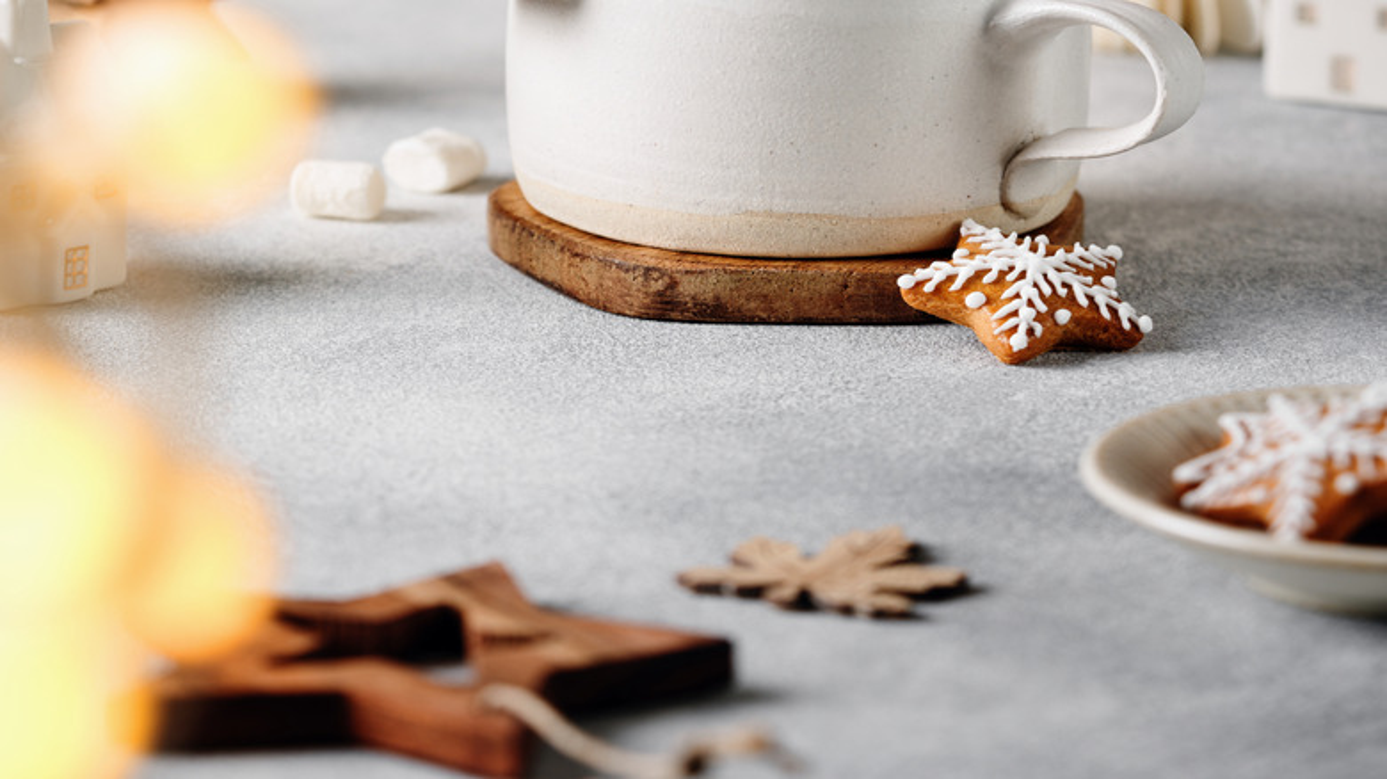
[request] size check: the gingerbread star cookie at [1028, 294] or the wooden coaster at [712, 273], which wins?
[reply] wooden coaster
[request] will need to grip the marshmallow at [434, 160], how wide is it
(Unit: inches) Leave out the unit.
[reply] 0.5
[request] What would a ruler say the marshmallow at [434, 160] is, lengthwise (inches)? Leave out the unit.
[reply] 0.8
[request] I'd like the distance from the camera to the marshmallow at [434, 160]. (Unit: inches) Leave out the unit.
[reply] 19.8
